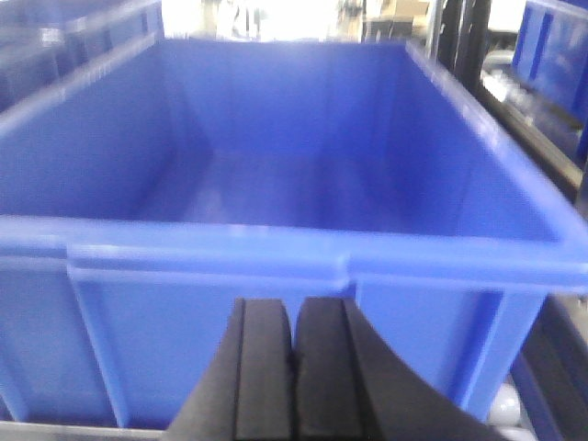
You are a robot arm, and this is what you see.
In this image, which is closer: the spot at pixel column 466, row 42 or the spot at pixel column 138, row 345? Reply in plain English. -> The spot at pixel column 138, row 345 is the nearer one.
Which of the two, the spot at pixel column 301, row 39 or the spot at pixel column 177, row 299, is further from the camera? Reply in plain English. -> The spot at pixel column 301, row 39, I'd say.
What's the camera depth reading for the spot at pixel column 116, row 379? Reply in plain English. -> It's 10.6 inches away.
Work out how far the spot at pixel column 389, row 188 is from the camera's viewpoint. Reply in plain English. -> About 22.9 inches.
